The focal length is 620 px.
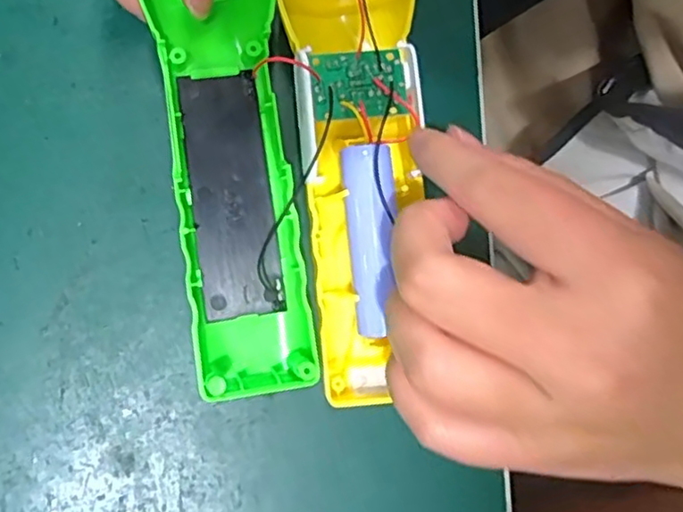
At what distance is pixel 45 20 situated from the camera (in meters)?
0.230

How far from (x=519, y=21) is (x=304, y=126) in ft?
0.527

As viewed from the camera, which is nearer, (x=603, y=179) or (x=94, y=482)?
(x=94, y=482)

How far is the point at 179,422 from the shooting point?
0.760ft

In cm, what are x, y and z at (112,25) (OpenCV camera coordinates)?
(-9.6, -9.7, 23.6)

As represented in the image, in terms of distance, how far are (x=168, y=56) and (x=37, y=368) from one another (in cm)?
12.6

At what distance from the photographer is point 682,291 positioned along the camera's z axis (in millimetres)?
168

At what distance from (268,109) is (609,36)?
0.197 metres

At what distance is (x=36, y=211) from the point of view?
22.6cm

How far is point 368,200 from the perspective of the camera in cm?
22.1

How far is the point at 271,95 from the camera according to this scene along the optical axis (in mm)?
223

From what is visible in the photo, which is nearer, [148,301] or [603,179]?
[148,301]

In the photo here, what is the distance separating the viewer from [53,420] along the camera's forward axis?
0.728 feet

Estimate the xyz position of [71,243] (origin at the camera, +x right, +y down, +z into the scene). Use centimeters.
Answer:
(-10.5, -0.5, 22.8)

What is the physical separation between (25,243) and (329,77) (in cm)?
13.3

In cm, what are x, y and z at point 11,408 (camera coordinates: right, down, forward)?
(-12.2, 5.5, 21.9)

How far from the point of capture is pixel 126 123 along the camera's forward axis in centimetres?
23.5

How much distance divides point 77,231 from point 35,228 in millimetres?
17

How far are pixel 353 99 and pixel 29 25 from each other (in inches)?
5.50

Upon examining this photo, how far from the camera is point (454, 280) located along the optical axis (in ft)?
0.545
